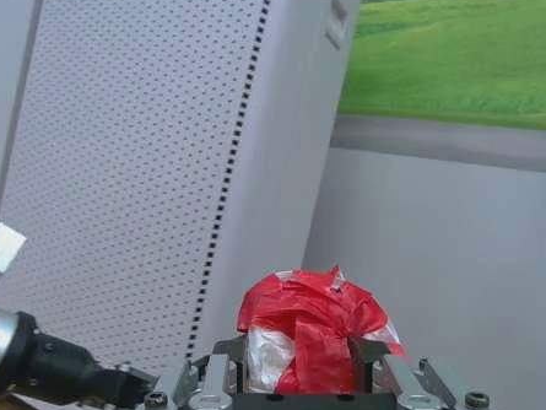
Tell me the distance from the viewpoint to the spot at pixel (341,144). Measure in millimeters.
Around 1193 mm

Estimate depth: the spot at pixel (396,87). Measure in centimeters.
Around 114.5 cm

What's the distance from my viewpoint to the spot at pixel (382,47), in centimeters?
Around 117.9 cm

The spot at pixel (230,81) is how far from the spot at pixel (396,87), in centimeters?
Around 56.2 cm

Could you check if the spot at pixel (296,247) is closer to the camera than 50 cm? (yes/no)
No

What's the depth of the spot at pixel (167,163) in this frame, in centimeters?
Around 75.3 cm

